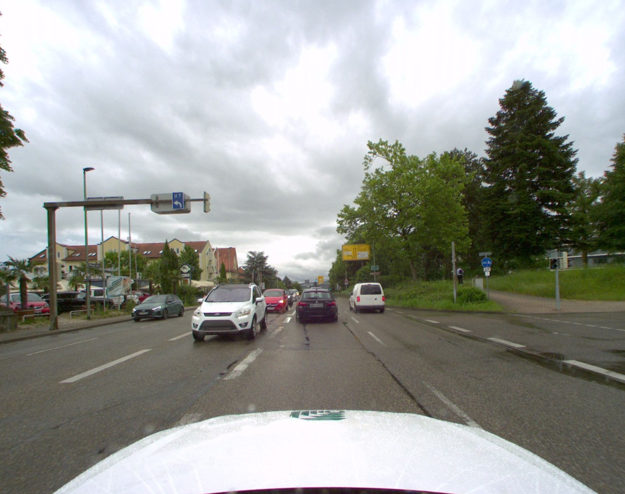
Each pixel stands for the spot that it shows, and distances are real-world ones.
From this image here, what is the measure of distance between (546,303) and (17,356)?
23.9 meters

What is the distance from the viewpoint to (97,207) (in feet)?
50.3

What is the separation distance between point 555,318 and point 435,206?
14.0 metres

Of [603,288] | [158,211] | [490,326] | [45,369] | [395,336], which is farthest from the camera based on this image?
[603,288]

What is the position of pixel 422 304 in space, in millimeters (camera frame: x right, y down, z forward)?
(7272, 3819, 22072)

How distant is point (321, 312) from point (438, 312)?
9.01 meters

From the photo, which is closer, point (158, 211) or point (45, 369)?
point (45, 369)

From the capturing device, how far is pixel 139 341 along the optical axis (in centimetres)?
997

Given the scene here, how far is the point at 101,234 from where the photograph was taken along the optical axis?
884 inches

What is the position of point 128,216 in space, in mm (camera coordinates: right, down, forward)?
(-14008, -2152, 26000)

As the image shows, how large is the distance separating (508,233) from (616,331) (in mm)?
24938

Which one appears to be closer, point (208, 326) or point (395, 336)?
point (208, 326)

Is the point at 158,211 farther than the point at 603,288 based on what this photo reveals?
No

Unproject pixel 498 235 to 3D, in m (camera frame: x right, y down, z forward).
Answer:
(19.61, -1.13, 35.77)

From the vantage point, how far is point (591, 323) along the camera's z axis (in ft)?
37.2

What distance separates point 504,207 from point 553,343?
92.6 ft

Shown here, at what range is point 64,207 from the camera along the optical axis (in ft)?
50.1

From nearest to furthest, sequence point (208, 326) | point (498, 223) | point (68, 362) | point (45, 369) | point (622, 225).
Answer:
point (45, 369) < point (68, 362) < point (208, 326) < point (622, 225) < point (498, 223)

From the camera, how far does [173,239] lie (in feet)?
255

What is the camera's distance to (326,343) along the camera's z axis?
343 inches

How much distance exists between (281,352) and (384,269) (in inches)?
1217

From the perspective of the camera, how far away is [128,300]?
24.8m

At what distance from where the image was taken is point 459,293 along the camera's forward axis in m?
20.6
